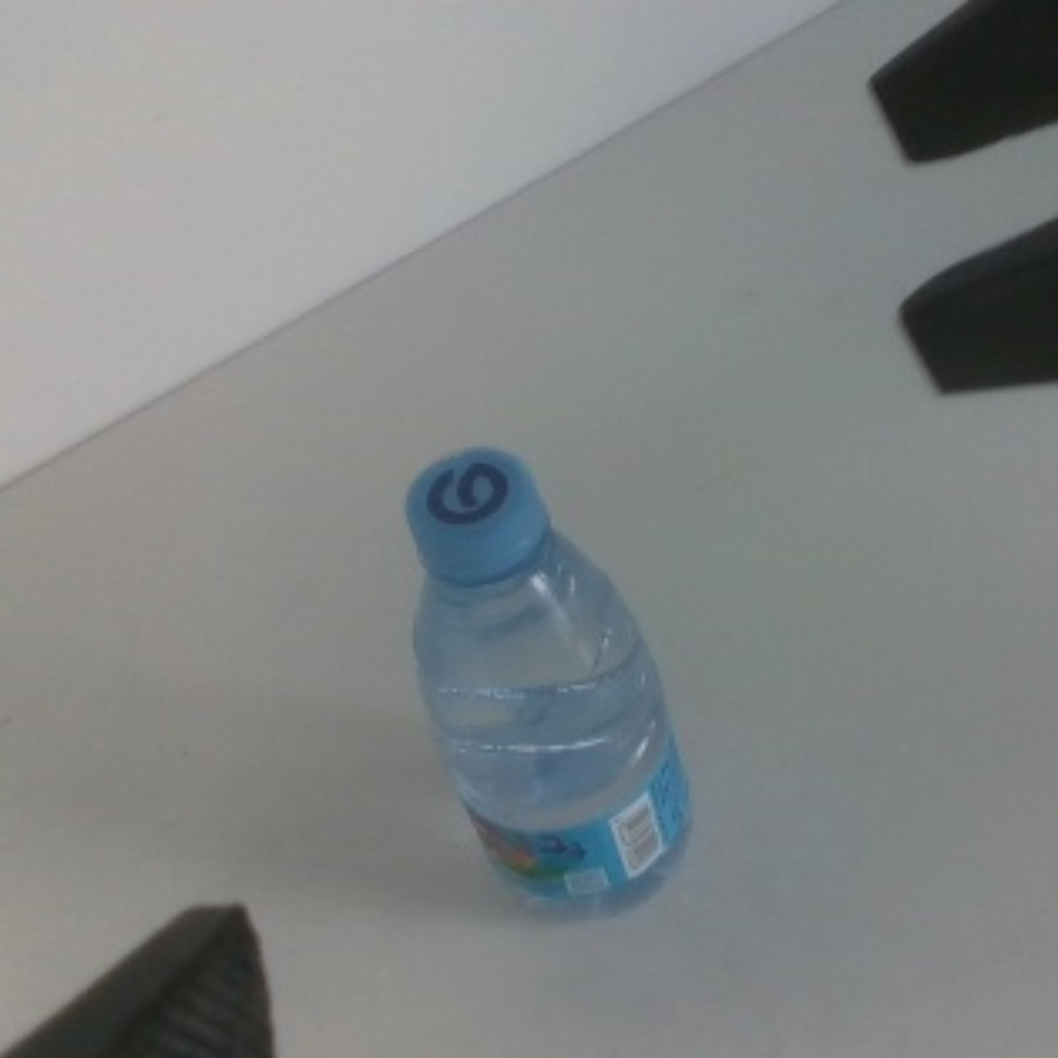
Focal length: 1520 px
- the bottle @ (x=539, y=686) physical width: 59 millimeters
- depth reading for the bottle @ (x=539, y=686): 375 millimeters
